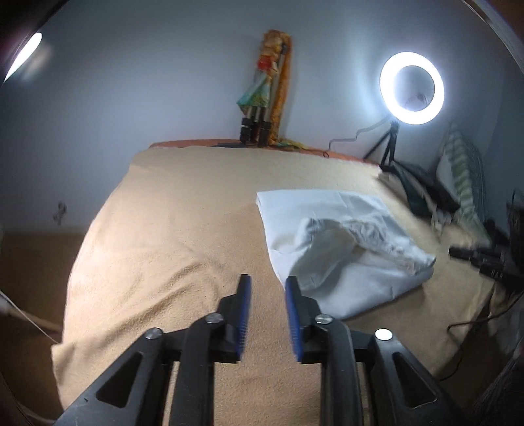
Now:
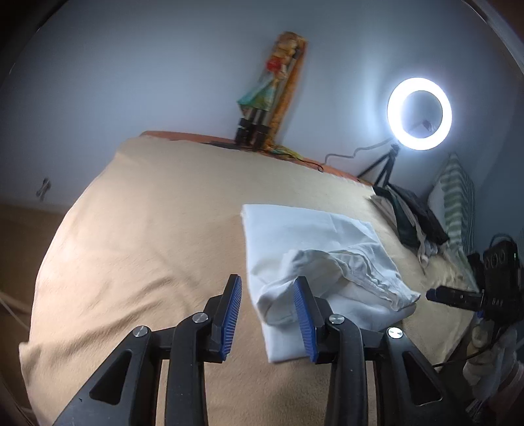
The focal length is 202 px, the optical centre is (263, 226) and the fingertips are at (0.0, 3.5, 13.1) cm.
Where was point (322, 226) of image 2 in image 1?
[332, 203]
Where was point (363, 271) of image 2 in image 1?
[376, 238]
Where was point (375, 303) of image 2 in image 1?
[392, 267]
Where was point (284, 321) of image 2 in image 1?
[306, 288]
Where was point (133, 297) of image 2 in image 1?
[165, 285]
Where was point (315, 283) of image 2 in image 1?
[331, 254]
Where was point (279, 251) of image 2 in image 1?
[294, 227]
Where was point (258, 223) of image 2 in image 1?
[272, 207]
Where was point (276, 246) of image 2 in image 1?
[291, 222]
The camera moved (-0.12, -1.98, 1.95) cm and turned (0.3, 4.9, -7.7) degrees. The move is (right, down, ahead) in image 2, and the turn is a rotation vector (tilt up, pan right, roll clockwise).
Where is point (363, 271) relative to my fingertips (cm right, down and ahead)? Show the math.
In image 1: (376, 238)
Lens distortion: too large to triangulate
Estimated depth: about 20.2 cm
Right of the camera: about 11.2 cm
Down from the camera: about 5.0 cm
From the fingertips = (right, down, depth) - fingertips = (11.2, 5.0, 20.2) - (0.0, 3.5, 13.1) = (11.2, 1.5, 7.1) cm
Between the fingers? no
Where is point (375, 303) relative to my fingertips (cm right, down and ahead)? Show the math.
In image 1: (392, 267)
Lens distortion: too large to triangulate
Estimated depth: about 19.1 cm
Right of the camera: about 12.6 cm
Down from the camera: about 8.7 cm
From the fingertips = (right, down, depth) - fingertips = (12.6, 8.7, 19.1) - (0.0, 3.5, 13.1) = (12.6, 5.2, 6.0) cm
Between the fingers? no
